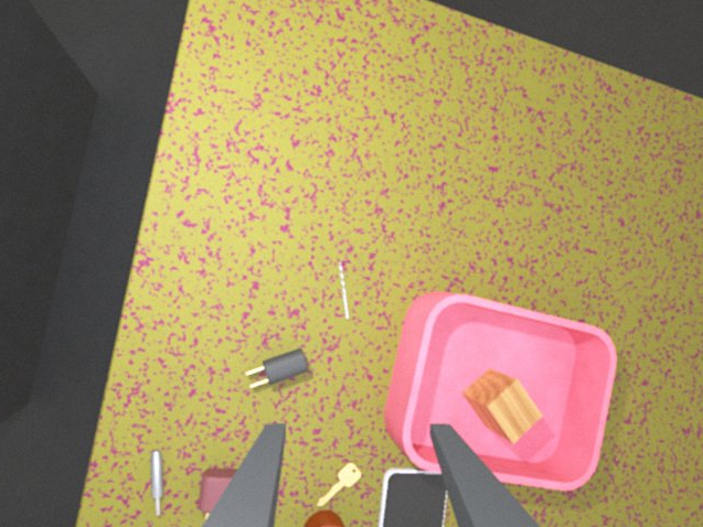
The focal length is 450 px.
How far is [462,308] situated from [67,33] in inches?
42.54

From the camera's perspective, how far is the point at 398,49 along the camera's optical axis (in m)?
0.476

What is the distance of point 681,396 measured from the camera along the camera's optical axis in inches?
22.69

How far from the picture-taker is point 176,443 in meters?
0.415

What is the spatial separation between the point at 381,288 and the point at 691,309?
1.351 ft

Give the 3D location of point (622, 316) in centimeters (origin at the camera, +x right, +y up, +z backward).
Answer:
(32.6, -6.4, -55.3)

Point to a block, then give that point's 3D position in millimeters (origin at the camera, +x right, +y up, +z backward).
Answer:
[502, 405], at (149, -140, -449)

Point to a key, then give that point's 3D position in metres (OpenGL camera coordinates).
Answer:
[344,480], at (-0.007, -0.219, -0.455)

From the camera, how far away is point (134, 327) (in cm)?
40.5

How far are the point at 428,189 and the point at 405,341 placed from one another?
6.45 inches

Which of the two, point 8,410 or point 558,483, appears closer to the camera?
point 558,483

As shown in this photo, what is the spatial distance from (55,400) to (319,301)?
0.870 m

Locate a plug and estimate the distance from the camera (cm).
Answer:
(157, 477), 40.1 cm

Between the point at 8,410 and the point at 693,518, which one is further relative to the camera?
the point at 8,410

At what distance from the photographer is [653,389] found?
0.565 m

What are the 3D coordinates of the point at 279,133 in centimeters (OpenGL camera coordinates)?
(-7.2, 12.9, -44.2)

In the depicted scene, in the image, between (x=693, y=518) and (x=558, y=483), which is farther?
(x=693, y=518)

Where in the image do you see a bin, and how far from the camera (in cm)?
[514, 350], 50.9 cm

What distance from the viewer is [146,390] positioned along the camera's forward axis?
0.408m

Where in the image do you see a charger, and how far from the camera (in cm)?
(283, 367), 42.0 cm

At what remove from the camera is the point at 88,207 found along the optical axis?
1003 millimetres

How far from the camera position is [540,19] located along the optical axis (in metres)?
1.329
